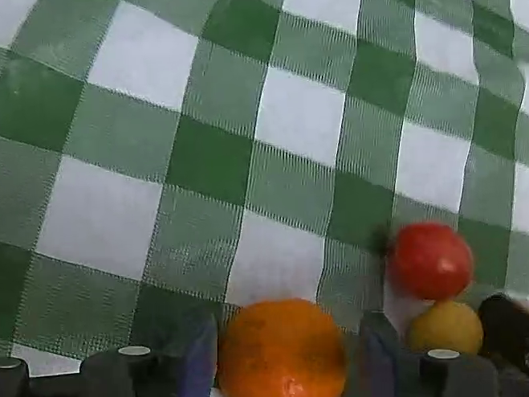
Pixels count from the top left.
The physical width of the red tomato at column 429, row 259 comes out to 3.2 cm.
The image puts the red tomato at column 429, row 259 at a depth of 21.2 cm.
The orange fruit at column 282, row 365 and the red tomato at column 429, row 259 sit about 7.7 cm from each other.
Of the orange fruit at column 282, row 365 and the yellow ball at column 448, row 325, the camera is closer to the orange fruit.
